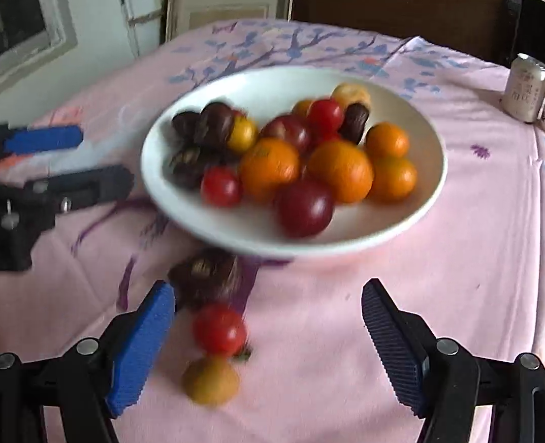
Operator: Report the depth value at the surface at (422, 268).
Robot: 19.4 cm
Operator: Determine whether the surface at (254, 330) is positioned at a distance of less than 8 cm from the camera. Yes or no?
Robot: no
Operator: Can you measure the surface at (254, 330) to the surface at (490, 8)?
Robot: 121.7 cm
